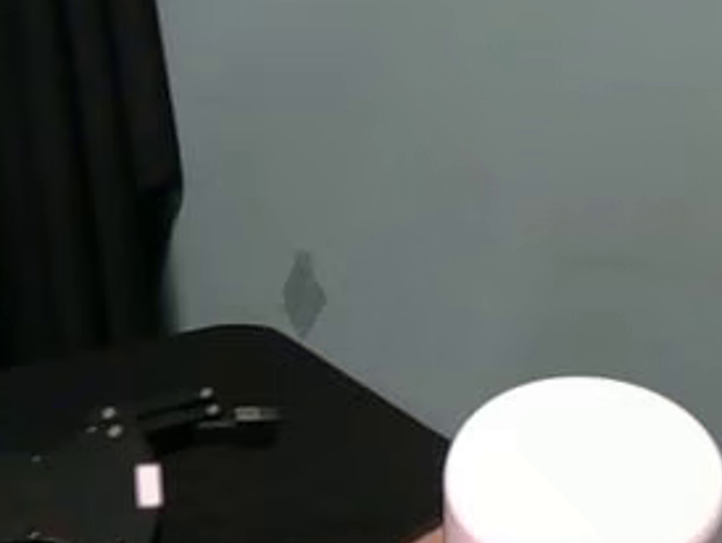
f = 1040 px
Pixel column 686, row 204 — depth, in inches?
20.5 in
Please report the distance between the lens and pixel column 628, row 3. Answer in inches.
21.0 in
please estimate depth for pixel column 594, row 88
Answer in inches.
22.2 in
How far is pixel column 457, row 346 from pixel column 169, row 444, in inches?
12.1 in
